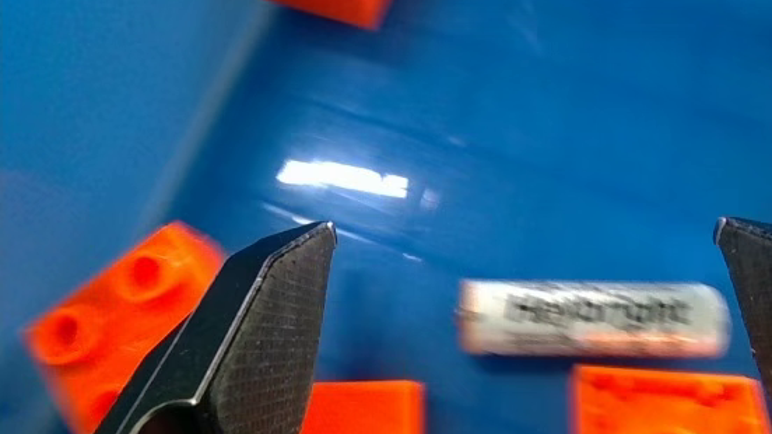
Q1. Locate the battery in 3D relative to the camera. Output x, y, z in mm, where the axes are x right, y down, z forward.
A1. (14, 25, 114)

